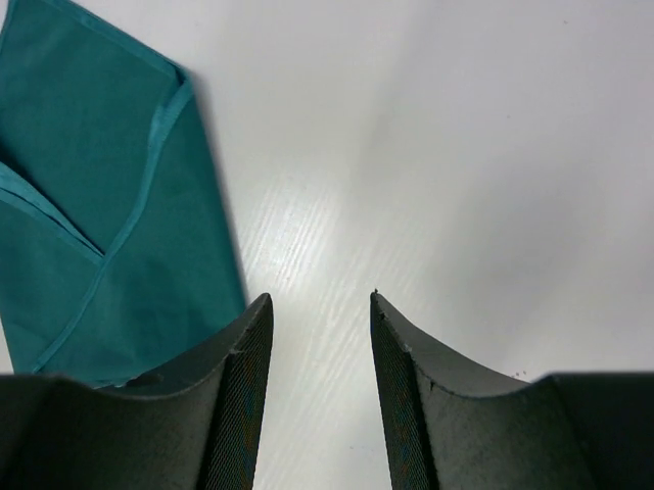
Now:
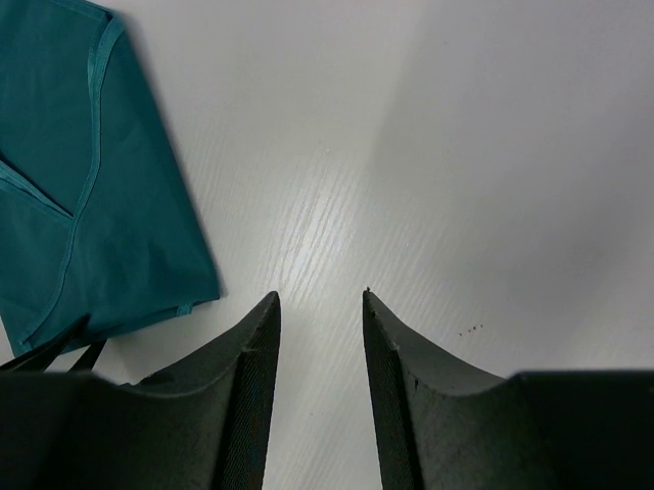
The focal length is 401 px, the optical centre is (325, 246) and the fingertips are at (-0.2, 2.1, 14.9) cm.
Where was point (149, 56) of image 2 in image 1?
[217, 119]
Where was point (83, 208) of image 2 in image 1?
[117, 250]
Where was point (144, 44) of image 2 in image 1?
[213, 107]
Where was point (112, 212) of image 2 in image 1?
[150, 260]
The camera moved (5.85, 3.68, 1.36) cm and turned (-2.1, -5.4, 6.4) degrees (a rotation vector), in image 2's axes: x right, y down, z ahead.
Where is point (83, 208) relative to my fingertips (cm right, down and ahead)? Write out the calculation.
Same point in image 1: (117, 250)
Lens distortion: small
With the camera's turn undone = (117, 250) rotated by (2.1, 5.4, -6.4) degrees = (164, 256)
Parallax in x = 164 - 83 = 81 px
Pixels from centre = 164 - 325 = -161 px
Depth = (focal length · move right - pixels from centre · move ahead) / parallax = (401 · 5.85 - (-161) · 1.36) / 81 = (2345.85 - (-218.96)) / 81 = 2564.81 / 81 = 31.7 cm
Right of the camera ≈ -19.4 cm
Down from the camera ≈ -3.0 cm
From the fingertips = (right, down, depth) - fingertips = (-19.4, -3.0, 31.7) - (-0.2, 2.1, 14.9) = (-19.2, -5.1, 16.8) cm
Between the fingers? no
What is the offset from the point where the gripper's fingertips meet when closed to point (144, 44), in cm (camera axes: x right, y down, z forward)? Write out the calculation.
Same point in image 1: (213, 107)
Lens distortion: small
With the camera's turn undone = (213, 107) rotated by (2.1, 5.4, -6.4) degrees = (236, 105)
Parallax in x = 236 - 144 = 92 px
Pixels from centre = 236 - 325 = -89 px
Depth = (focal length · move right - pixels from centre · move ahead) / parallax = (401 · 5.85 - (-89) · 1.36) / 92 = (2345.85 - (-121.04)) / 92 = 2466.89 / 92 = 26.8 cm
Right of the camera ≈ -12.2 cm
Down from the camera ≈ -13.7 cm
From the fingertips = (right, down, depth) - fingertips = (-12.2, -13.7, 26.8) - (-0.2, 2.1, 14.9) = (-12.0, -15.8, 11.9) cm
Between the fingers? no
